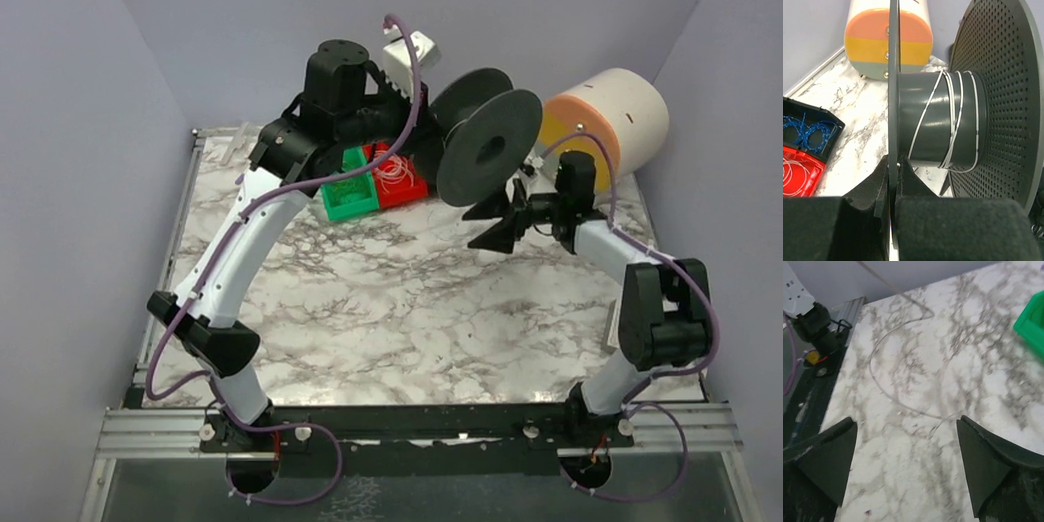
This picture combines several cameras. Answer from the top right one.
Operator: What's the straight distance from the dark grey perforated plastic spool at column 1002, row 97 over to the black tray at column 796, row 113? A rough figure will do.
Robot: 57 cm
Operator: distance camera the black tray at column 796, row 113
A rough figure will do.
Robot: 56 cm
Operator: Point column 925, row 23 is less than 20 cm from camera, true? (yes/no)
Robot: No
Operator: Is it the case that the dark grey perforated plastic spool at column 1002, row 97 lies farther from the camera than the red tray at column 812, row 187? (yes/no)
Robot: No
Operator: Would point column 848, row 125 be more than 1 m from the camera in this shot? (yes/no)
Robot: No
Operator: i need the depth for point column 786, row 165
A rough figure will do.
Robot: 53 cm
